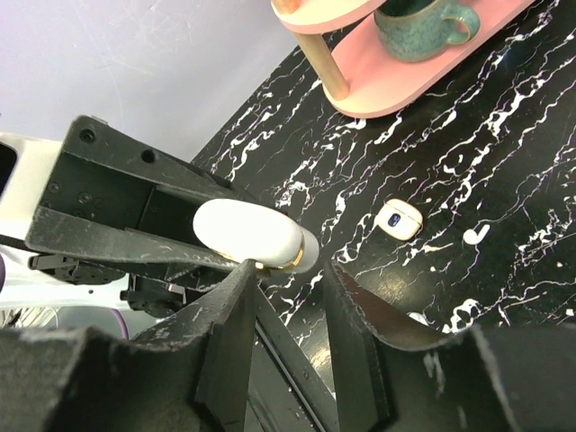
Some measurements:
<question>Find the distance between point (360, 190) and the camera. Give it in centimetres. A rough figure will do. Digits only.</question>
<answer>51</answer>
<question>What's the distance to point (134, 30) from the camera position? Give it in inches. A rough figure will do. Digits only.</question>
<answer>22</answer>
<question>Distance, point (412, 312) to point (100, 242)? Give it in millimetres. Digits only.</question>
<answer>354</answer>
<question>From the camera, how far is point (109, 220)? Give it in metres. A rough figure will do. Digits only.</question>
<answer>0.20</answer>
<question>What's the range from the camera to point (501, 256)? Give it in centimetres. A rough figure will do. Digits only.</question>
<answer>39</answer>
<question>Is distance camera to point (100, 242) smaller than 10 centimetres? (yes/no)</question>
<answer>No</answer>
